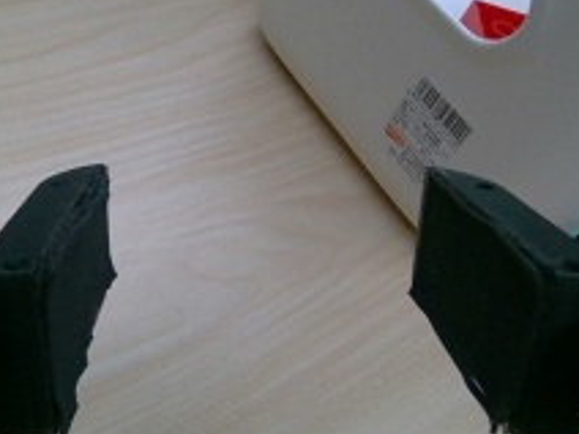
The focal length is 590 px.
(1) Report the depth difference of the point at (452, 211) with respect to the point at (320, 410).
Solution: About -102 mm
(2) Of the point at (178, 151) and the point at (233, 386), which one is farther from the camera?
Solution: The point at (178, 151)
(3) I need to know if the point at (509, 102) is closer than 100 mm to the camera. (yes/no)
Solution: No
